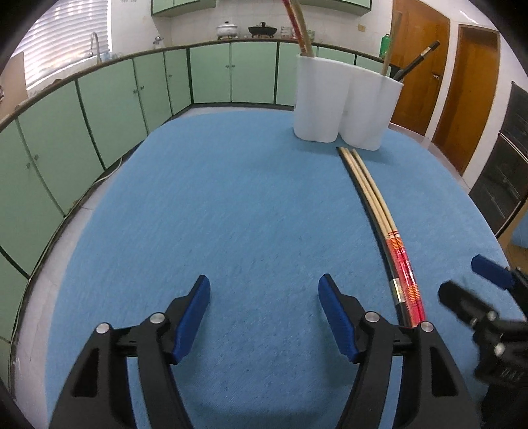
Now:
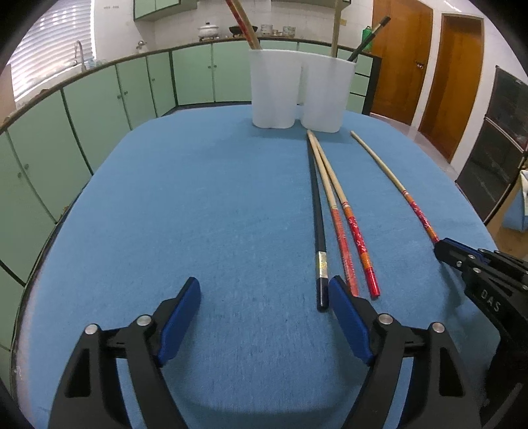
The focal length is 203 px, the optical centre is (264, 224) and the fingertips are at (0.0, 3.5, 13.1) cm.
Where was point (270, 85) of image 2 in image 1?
[318, 97]
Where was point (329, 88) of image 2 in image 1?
[376, 106]
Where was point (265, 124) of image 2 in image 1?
[308, 136]
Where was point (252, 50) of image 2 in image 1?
[301, 56]
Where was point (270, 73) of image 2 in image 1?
[318, 83]
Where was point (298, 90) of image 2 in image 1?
[344, 105]
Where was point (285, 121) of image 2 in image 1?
[329, 136]
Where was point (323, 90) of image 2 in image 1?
[369, 108]
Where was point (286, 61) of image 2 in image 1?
[336, 73]
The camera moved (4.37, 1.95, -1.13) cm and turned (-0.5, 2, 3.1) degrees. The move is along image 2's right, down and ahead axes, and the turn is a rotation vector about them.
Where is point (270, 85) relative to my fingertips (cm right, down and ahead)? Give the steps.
Same point in image 1: (318, 97)
Lens distortion: too large to triangulate
Depth ~ 22.5 cm
Right of the camera ~ 0.8 cm
Down from the camera ~ -18.6 cm
Offset = (right, down, depth) - fingertips = (0.8, -18.6, 22.5) - (0.0, 3.5, 13.1) = (0.8, -22.1, 9.4) cm
Would the fingertips close on that exact spot? no
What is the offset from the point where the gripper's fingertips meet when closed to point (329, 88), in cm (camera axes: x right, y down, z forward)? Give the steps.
Same point in image 1: (376, 106)
Lens distortion: too large to triangulate
Depth ~ 22.4 cm
Right of the camera ~ 9.1 cm
Down from the camera ~ -18.9 cm
Offset = (right, down, depth) - fingertips = (9.1, -18.9, 22.4) - (0.0, 3.5, 13.1) = (9.1, -22.4, 9.3) cm
Would the fingertips close on that exact spot? no
